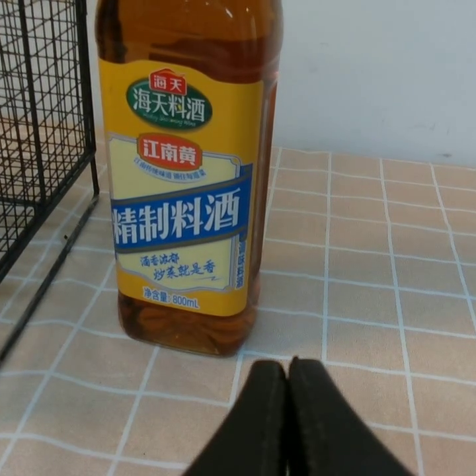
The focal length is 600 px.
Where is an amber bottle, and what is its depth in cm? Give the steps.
Pixel: (185, 198)
Edges: (108, 178), (268, 178)
Apparent size = 268 - 108 = 160 px
Actual size ~ 8.1 cm
Depth = focal length * actual size / apparent size = 600 * 8.1 / 160 = 30.4 cm
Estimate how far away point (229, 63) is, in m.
0.258
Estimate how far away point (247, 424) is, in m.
0.089
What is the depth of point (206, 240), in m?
0.313
